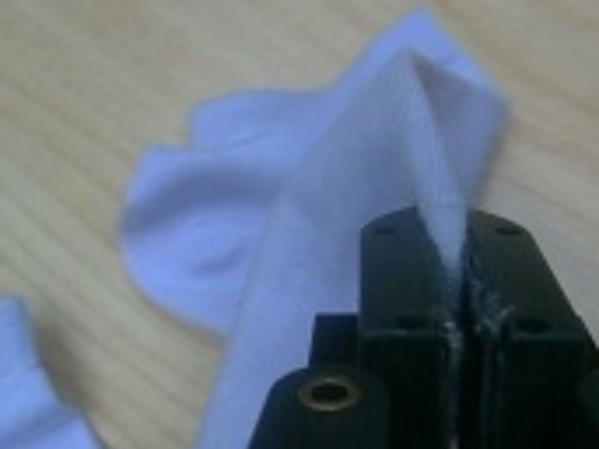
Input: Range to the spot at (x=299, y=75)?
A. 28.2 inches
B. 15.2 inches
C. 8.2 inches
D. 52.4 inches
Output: C. 8.2 inches
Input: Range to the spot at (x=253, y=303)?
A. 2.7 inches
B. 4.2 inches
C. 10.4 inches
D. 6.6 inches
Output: D. 6.6 inches
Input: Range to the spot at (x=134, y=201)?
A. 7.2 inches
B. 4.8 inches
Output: A. 7.2 inches
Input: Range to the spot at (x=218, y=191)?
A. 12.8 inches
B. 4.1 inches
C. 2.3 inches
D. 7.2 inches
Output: D. 7.2 inches
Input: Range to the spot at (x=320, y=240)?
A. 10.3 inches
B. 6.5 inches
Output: B. 6.5 inches
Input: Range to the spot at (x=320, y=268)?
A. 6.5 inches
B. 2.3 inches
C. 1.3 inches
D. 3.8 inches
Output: A. 6.5 inches
